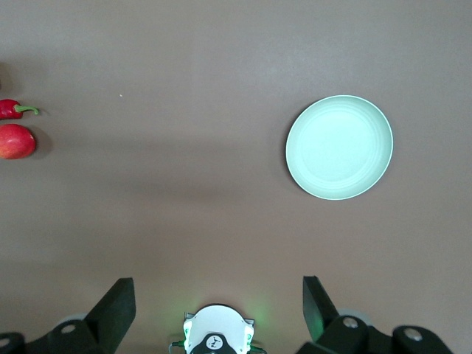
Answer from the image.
Suppose another picture is butted against this photo's left edge. Is the pale green plate at pixel [340, 141] nearer that shared border than the opposite edge?
no
If an object at the centre and the pale green plate at pixel [340, 141] were listed from right to left, would the pale green plate at pixel [340, 141] be listed before or after the centre object?
before
